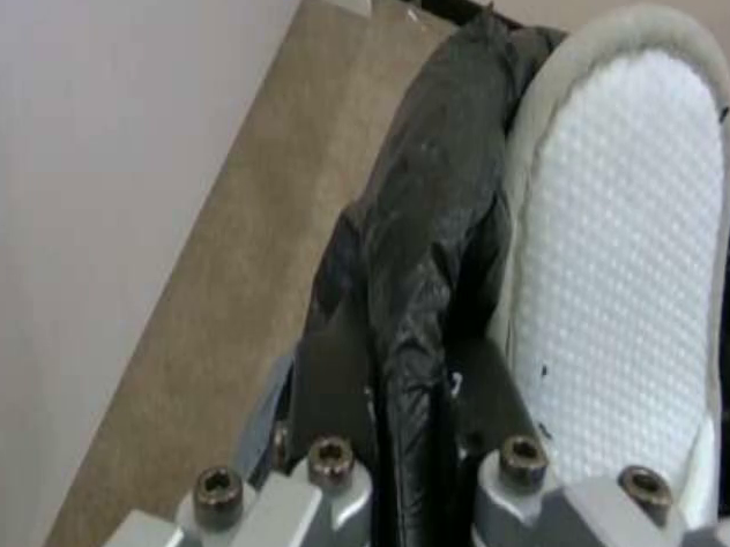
Prompt: Give me the range from the camera to pixel <601, 50>. (in cm)
Response: 13.3 centimeters

Prompt: distance camera pixel <643, 539>
(in cm)
Response: 7.2 centimeters

Prompt: If I'm looking through this camera, how far away is pixel <258, 7> in cm?
Response: 81.3 centimeters

Prompt: distance camera pixel <359, 82>
(in cm)
Response: 107.8 centimeters

Prompt: Tell me how far into the scene pixel <273, 73> sits, measured from the camera. (in cm)
Response: 101.3 centimeters

Prompt: Please report the distance between the lens and pixel <282, 136>. (in cm)
Response: 93.2 centimeters

Prompt: What's the 3D distance pixel <273, 73> to pixel <359, 82> in cm?
Response: 16.5 centimeters

